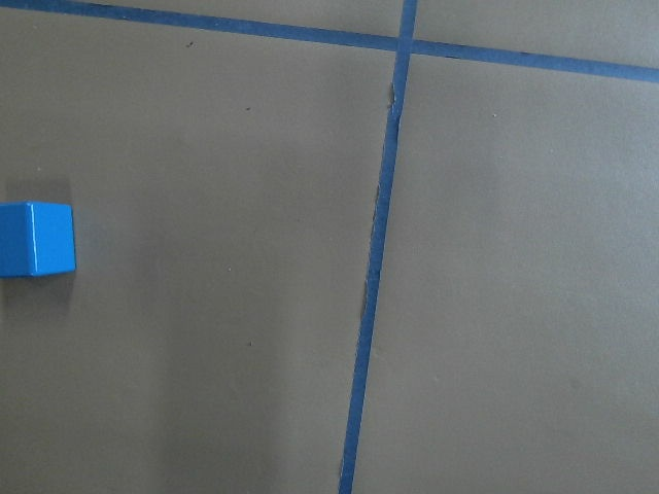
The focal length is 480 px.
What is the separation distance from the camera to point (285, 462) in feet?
1.185

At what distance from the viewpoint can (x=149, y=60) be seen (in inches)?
14.03

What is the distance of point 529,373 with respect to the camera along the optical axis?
0.354 metres

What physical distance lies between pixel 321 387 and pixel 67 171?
0.253m

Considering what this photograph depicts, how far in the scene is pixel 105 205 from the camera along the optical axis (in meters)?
0.360

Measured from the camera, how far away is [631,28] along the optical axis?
345mm

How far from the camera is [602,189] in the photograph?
1.145 ft

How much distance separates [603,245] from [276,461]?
293 millimetres

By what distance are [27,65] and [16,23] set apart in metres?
0.033

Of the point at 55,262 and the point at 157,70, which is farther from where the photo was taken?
the point at 157,70

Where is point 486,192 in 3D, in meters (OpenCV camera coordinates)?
(0.115, -0.039, 0.352)

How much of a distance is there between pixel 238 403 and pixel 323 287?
0.361ft

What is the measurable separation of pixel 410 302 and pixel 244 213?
0.462ft

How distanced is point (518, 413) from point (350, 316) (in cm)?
14.4

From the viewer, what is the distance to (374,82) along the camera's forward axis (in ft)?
1.155

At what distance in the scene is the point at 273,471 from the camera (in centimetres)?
36.2

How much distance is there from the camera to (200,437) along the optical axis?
0.363 meters

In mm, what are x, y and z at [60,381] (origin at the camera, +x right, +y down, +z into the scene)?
(-208, 104, 365)

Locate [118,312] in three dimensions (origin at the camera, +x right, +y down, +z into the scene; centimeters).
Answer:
(-16.1, 5.1, 36.2)
